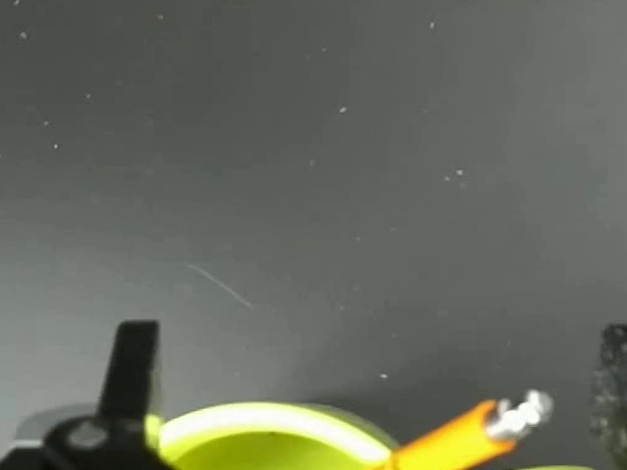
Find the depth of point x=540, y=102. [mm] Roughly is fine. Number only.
289
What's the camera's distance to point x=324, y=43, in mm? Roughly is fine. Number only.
298
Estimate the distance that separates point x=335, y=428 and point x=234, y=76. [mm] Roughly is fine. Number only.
154
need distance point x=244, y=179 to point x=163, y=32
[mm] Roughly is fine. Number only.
59
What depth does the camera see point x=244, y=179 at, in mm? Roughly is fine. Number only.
292
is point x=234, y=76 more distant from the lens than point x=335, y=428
yes
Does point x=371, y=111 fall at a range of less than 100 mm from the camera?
no
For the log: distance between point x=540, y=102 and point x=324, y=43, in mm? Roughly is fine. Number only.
70
